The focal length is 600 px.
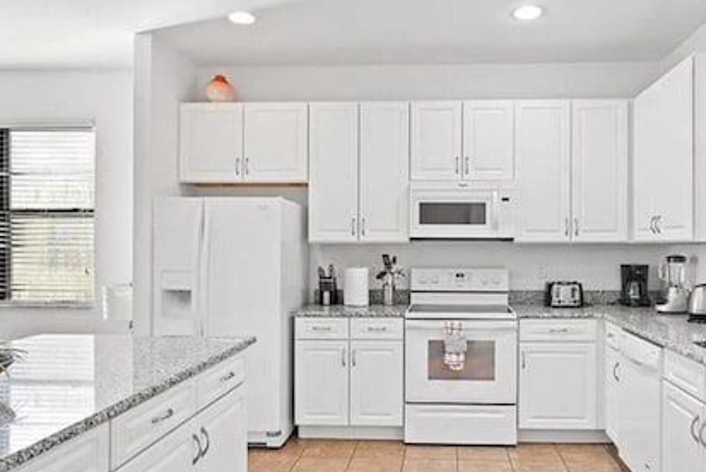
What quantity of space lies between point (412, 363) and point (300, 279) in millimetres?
1059

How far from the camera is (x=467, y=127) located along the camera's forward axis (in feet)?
13.7

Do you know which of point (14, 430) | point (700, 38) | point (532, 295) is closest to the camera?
point (14, 430)

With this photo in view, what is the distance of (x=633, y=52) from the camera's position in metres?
4.06

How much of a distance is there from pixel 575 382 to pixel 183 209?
110 inches

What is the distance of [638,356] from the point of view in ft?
9.86

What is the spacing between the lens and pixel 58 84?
519cm

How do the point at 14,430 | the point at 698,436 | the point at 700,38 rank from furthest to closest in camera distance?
1. the point at 700,38
2. the point at 698,436
3. the point at 14,430

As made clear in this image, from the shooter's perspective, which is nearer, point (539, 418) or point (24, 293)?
point (539, 418)

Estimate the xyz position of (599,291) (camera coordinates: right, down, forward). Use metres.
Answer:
(1.87, 0.42, 4.33)

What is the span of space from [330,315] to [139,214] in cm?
143

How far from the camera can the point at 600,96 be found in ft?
14.3

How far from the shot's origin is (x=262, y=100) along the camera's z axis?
479cm

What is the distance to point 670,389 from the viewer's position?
2.57 meters

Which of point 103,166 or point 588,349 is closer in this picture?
point 588,349

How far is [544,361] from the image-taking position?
381 cm

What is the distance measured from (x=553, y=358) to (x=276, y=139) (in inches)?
97.3

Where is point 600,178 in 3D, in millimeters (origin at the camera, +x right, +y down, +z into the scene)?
(1742, -403, 4027)

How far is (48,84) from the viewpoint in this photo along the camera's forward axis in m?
5.21

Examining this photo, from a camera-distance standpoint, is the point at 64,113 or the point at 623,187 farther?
the point at 64,113

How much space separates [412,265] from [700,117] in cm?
228

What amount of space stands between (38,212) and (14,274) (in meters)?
0.53

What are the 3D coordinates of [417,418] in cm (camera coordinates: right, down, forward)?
(44, 120, 391)
